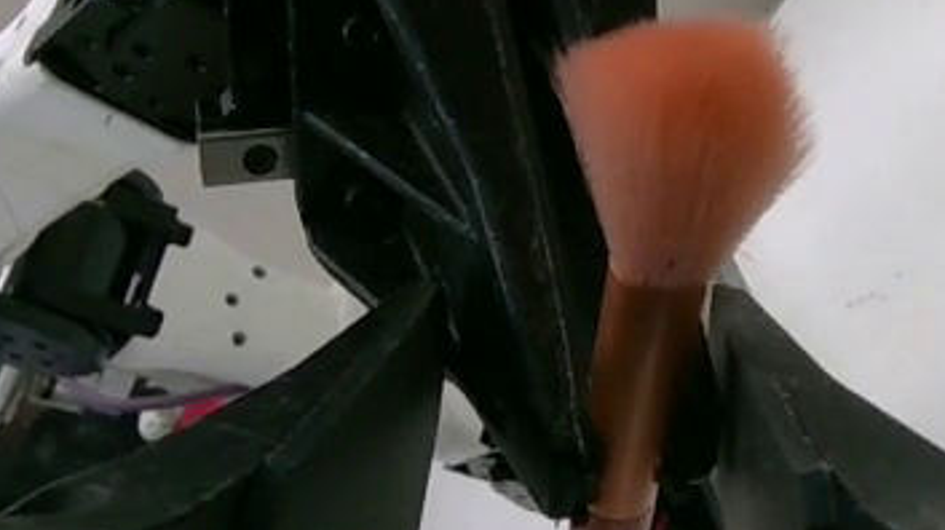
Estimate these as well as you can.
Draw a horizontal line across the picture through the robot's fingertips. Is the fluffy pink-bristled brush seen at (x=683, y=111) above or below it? above
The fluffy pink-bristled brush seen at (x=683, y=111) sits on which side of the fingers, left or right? right
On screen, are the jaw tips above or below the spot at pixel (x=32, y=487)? above
